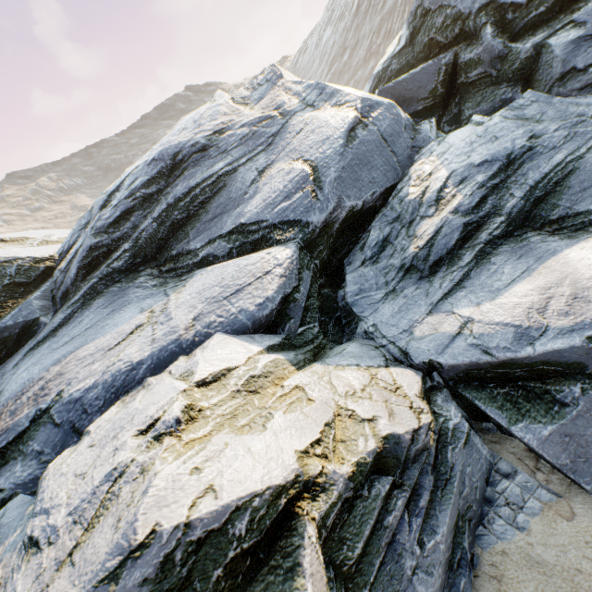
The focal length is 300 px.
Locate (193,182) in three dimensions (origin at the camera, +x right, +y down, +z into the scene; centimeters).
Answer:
(-322, -357, 933)

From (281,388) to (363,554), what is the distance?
6.35ft

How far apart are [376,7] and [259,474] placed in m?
93.7

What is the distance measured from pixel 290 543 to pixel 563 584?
133 inches

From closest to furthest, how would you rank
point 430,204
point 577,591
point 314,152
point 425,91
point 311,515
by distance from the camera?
point 311,515 < point 577,591 < point 430,204 < point 314,152 < point 425,91

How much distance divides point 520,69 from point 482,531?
37.2ft

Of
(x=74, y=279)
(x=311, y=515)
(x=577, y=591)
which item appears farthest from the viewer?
(x=74, y=279)

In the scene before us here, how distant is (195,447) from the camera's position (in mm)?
2900

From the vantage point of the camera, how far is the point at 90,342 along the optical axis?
7.00 meters

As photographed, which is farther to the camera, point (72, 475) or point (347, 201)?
point (347, 201)

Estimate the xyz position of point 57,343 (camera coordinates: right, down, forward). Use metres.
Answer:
(-6.85, 1.37, 8.51)

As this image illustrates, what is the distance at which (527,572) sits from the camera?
3.54 metres

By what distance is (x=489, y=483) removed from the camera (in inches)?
171

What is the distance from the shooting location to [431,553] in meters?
3.40

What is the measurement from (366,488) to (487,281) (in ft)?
12.3

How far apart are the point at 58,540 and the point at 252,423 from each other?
2112 mm

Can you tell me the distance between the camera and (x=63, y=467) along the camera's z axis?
3.80 meters

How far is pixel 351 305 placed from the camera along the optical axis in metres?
6.57

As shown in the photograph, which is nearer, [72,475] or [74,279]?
[72,475]

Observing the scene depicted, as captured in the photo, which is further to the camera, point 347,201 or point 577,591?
point 347,201

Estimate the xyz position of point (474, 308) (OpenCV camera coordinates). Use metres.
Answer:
(2.83, 0.20, 4.68)

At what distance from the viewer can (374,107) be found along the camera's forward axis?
8.02 meters

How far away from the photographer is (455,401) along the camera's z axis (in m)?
4.96
